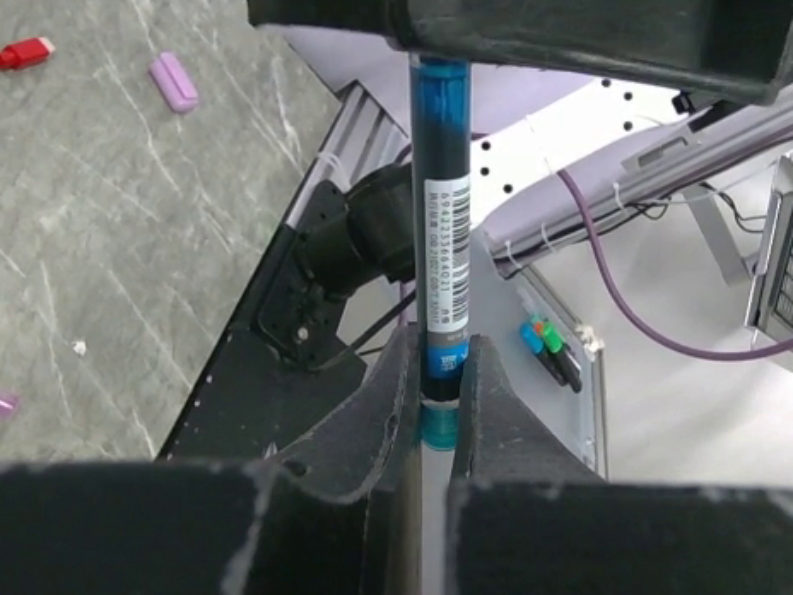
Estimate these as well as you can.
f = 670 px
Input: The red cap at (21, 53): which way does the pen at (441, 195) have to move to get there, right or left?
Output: left
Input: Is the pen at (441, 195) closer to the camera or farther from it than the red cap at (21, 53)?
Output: closer
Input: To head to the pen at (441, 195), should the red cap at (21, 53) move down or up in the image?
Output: down
